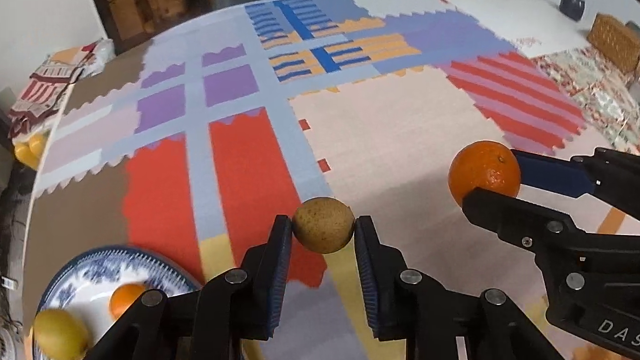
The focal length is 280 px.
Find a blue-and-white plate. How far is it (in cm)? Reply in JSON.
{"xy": [91, 268], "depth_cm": 15.7}
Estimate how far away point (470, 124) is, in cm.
26.1
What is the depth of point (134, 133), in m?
0.264
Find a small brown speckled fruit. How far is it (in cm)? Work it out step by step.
Location: (324, 225)
Edge pixels: (310, 250), (336, 199)
Size in the image = √((336 - 310)² + (250 - 199)²) = 57 px
Actual size ≈ 2.5 cm
Depth = focal length · actual size / size in the image = 280 · 2.5 / 57 = 12.3 cm
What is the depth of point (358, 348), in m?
0.144
